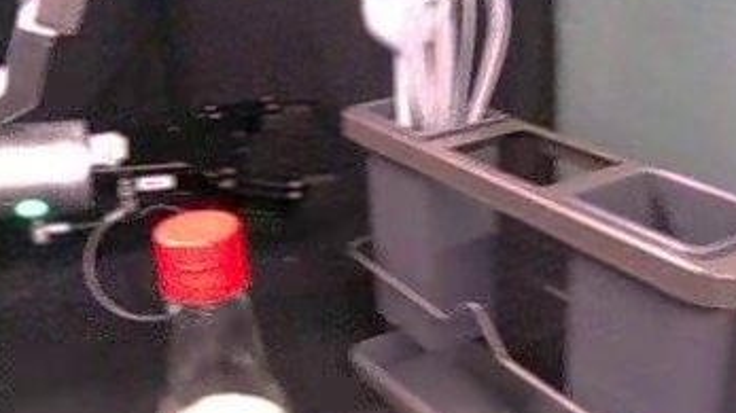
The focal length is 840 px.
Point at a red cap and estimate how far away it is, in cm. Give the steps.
Location: (200, 246)
Edges: (194, 210), (208, 304)
Size in the image = √((208 - 194)² + (304 - 210)²) = 95 px
Actual size ≈ 3.4 cm
Depth = focal length · actual size / size in the image = 840 · 3.4 / 95 = 30.1 cm
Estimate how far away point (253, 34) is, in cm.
101.4
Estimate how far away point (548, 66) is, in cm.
107.3
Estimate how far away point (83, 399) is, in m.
0.492
